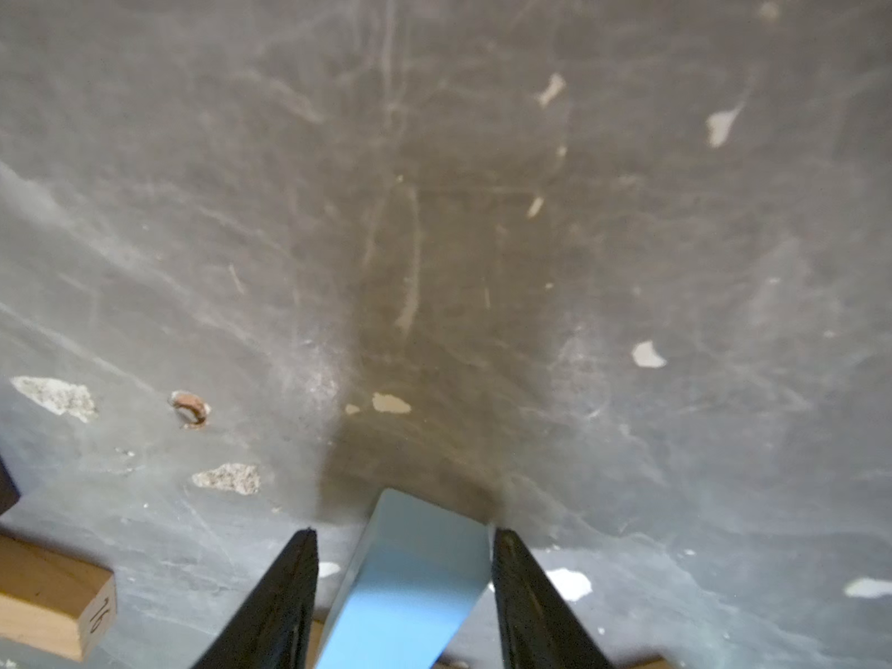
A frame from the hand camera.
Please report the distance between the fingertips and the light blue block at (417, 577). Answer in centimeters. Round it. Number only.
1
